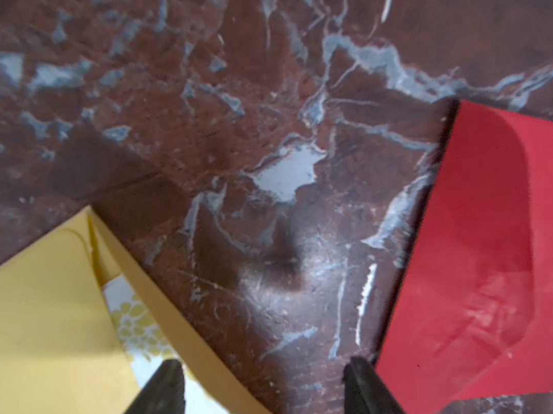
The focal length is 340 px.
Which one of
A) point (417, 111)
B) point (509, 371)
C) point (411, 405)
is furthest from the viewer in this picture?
point (509, 371)

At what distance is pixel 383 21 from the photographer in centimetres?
9.0

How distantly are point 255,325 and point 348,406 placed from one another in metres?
0.036

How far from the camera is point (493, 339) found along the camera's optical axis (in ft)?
0.373

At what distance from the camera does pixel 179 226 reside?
0.097m

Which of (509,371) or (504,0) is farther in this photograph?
(509,371)

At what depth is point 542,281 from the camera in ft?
0.457

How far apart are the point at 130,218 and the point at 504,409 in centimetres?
18.6

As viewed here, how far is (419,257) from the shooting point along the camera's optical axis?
4.64 inches

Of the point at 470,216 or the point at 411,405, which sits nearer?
the point at 470,216

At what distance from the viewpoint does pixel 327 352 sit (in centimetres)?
12.9

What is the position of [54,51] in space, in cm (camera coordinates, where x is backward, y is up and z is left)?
(-7.4, 3.3, 5.0)

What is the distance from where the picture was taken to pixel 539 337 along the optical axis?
15.2 centimetres

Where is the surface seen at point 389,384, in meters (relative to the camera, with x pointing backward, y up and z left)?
(-0.132, -0.060, -0.041)

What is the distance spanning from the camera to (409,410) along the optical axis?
0.129 metres

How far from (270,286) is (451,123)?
0.074m

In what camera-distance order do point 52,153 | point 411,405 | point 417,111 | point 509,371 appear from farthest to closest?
point 509,371
point 411,405
point 417,111
point 52,153

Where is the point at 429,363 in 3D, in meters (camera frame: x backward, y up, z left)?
(-0.123, -0.050, -0.052)

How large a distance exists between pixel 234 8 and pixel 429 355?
0.119m

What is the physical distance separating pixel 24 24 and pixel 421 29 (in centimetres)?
9.8

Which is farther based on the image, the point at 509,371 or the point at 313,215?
the point at 509,371

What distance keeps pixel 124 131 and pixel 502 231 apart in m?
0.108

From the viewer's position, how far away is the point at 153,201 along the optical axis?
0.303 ft
